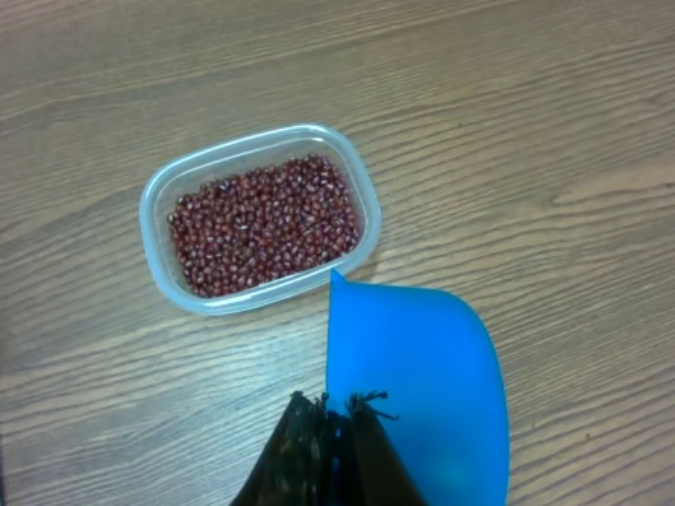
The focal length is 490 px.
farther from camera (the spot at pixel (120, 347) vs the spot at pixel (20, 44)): The spot at pixel (20, 44)
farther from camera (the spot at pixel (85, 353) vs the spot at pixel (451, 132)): The spot at pixel (451, 132)
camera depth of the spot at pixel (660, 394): 39cm
